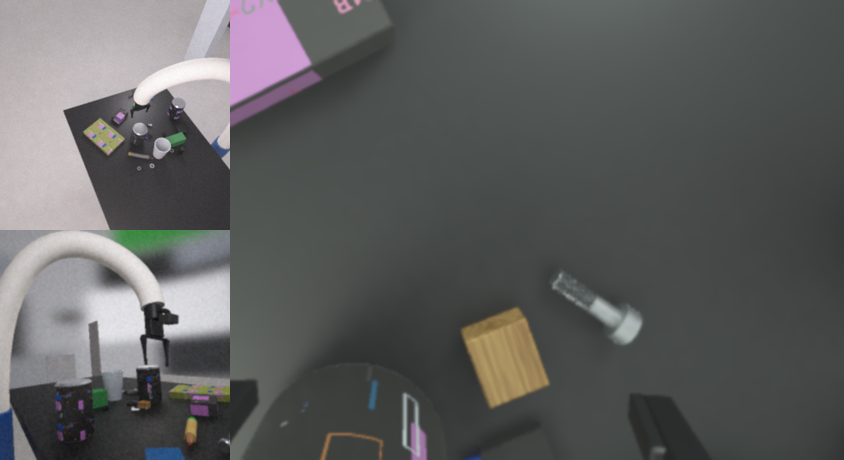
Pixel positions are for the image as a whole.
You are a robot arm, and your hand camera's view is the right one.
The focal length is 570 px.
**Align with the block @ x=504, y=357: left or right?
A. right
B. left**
A. right

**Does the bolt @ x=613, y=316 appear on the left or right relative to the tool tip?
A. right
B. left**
A. right

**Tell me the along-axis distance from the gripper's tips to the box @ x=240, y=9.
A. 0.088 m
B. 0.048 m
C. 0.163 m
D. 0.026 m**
A. 0.088 m

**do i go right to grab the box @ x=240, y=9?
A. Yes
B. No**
B. No

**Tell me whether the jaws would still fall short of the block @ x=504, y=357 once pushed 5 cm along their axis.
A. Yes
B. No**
A. Yes

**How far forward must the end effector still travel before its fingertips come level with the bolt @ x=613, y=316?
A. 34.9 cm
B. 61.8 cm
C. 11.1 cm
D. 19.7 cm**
C. 11.1 cm

